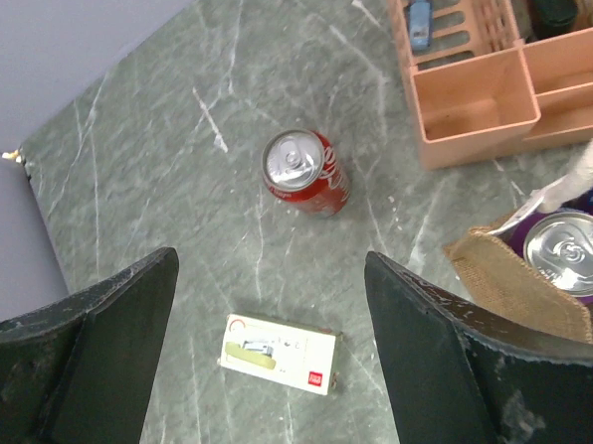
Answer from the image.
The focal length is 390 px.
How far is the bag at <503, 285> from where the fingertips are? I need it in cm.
Around 20.9 cm

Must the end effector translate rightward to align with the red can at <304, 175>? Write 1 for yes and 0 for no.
1

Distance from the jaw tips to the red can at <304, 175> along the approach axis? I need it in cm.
Around 14.1 cm

